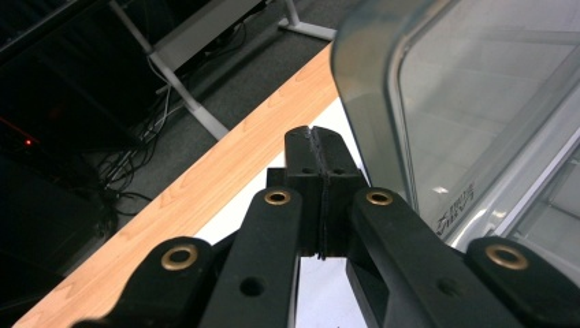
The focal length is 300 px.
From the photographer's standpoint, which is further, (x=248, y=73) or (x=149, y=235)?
(x=248, y=73)

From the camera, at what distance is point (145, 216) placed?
1.040 ft

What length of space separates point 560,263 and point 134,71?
6.171 ft

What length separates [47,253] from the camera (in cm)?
109.8

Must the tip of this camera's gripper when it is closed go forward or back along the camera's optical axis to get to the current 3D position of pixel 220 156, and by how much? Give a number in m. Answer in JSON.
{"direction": "forward", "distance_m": 0.219}

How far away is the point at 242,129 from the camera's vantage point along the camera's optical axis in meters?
0.344

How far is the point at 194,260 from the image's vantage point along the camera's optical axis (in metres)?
0.060

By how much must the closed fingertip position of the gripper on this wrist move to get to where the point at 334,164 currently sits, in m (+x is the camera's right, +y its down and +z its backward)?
(0.004, -0.002, 0.019)

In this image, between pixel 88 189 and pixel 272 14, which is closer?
pixel 88 189

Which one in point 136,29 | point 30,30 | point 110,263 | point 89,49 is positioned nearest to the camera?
point 110,263

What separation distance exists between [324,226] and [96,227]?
1447 mm

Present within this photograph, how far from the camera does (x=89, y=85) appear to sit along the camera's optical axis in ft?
4.900

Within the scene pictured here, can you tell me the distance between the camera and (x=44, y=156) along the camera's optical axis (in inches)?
56.24

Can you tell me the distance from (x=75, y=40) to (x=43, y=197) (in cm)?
80.1

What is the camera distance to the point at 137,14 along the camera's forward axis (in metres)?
1.403

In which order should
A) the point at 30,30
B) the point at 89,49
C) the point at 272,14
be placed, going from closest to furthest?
1. the point at 30,30
2. the point at 89,49
3. the point at 272,14

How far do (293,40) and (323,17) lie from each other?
21.9 centimetres

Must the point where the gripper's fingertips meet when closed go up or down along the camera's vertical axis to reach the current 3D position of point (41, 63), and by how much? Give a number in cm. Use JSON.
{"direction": "up", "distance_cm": 33.9}

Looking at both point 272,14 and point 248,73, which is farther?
point 272,14

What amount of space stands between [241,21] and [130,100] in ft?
3.000

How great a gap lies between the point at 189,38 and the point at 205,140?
50.1cm

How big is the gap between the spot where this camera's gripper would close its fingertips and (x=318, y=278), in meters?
0.112

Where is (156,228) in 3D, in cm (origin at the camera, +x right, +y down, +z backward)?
(-13.5, 6.6, -30.0)

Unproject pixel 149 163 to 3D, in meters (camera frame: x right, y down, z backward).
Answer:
(-0.717, -0.004, -1.513)

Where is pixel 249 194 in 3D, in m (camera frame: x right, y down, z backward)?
(-0.035, 0.027, -0.258)

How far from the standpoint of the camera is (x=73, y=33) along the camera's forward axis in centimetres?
138.8

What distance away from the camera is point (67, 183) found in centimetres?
129.0
